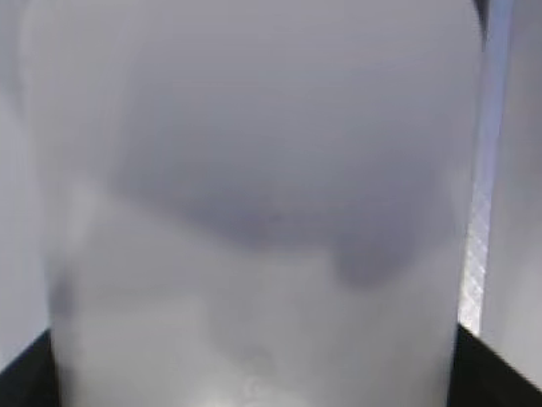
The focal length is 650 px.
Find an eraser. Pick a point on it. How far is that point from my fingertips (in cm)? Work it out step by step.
Where the fingertips would meet: at (255, 358), depth ≈ 12.1 cm
Eraser: at (252, 220), depth ≈ 9.1 cm
Forward = object depth - fingertip depth = 9.1 - 12.1 = -3.0 cm
Right of the fingertips ≈ 0.0 cm
Down from the fingertips ≈ -2.5 cm
Total distance = √(forward² + right² + down²) = √((-3.0)² + 0.0² + (-2.5)²) = 3.9 cm
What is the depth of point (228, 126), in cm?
8.8
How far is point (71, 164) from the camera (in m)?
0.089
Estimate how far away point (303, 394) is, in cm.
10.0
